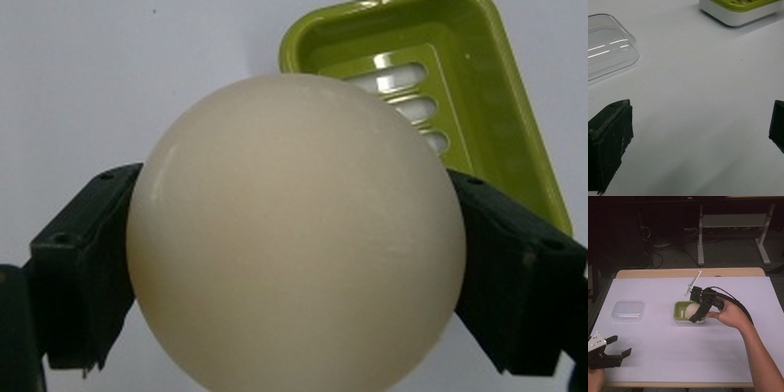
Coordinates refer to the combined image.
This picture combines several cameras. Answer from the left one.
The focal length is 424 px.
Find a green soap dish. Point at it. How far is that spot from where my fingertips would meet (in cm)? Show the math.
Where the fingertips would meet: pixel (275, 183), depth ≈ 11.2 cm
Green soap dish: pixel (501, 51), depth ≈ 17.0 cm
Ahead = object depth − fingertip depth = 17.0 − 11.2 = 5.8 cm
Right of the fingertips ≈ 9.7 cm
Down from the fingertips ≈ -5.0 cm
Straight-line distance = √(ahead² + right² + down²) = √(5.8² + 9.7² + (-5.0)²) = 12.4 cm
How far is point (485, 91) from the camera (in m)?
0.181
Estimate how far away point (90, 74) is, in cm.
21.8
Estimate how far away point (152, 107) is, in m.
0.213
